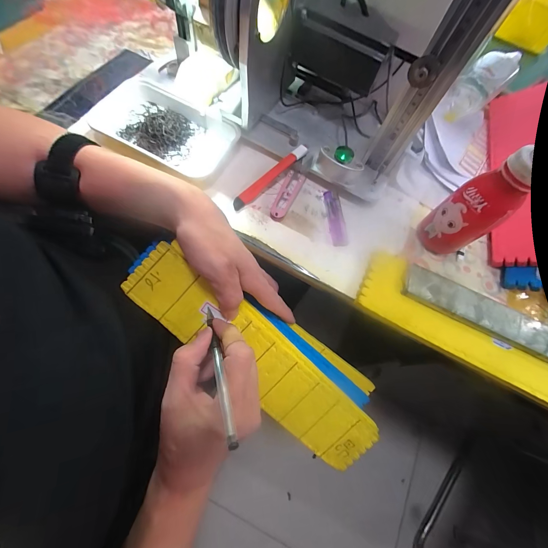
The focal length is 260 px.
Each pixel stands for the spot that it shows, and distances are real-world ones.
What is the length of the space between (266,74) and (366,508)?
1.02 m

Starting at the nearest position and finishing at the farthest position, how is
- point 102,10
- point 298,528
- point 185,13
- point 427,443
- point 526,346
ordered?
point 526,346 < point 185,13 < point 102,10 < point 298,528 < point 427,443

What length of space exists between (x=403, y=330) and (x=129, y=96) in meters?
0.45

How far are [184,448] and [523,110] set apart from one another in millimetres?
681

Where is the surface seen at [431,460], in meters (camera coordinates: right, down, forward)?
(0.471, 0.556, 0.782)

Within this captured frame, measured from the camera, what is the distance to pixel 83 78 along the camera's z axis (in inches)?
15.09

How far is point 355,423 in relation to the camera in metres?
0.32

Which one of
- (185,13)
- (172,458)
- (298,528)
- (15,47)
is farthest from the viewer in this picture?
(298,528)

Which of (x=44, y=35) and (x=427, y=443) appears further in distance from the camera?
(x=427, y=443)

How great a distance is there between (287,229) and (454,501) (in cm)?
94.8

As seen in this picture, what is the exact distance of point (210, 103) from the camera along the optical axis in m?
0.36

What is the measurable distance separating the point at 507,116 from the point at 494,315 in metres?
0.39

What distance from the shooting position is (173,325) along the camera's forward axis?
28.6 cm

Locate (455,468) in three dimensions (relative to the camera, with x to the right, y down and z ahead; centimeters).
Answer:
(52.6, 56.4, 76.0)

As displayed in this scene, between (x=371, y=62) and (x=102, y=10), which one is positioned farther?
(x=102, y=10)

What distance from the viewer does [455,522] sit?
717 mm

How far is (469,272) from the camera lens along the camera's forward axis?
33.1 centimetres

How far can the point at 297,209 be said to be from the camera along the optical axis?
0.34 m

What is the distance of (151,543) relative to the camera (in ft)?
0.70

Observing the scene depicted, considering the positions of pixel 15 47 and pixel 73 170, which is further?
pixel 15 47

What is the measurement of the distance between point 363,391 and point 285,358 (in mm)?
145

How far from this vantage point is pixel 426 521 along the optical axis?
73.5 centimetres

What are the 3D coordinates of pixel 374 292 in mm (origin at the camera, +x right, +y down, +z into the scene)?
(111, 21, 289)
